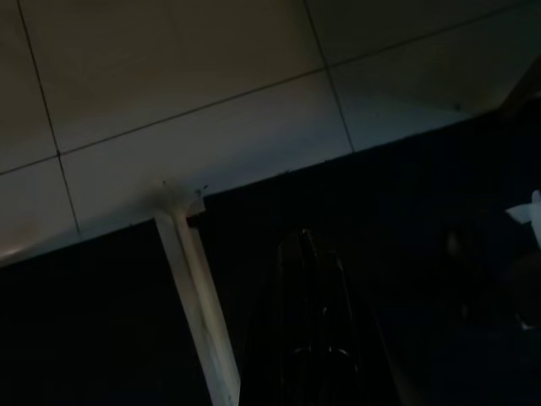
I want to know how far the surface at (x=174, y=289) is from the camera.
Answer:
Around 62.6 cm.
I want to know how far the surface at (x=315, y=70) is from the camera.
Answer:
Around 65.7 cm.
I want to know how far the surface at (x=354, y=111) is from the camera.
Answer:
Around 64.3 cm.
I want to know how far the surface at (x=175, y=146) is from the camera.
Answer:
Around 64.1 cm.
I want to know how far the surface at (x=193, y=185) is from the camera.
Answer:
Around 62.9 cm.
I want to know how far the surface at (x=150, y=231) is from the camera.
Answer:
Around 63.5 cm.
